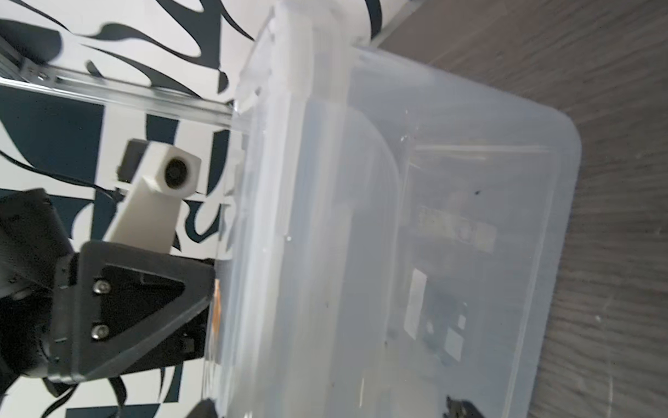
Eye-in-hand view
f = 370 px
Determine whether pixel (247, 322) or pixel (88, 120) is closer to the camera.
Pixel (247, 322)
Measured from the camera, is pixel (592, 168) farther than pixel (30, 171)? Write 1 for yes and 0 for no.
0
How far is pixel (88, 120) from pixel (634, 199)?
707 millimeters
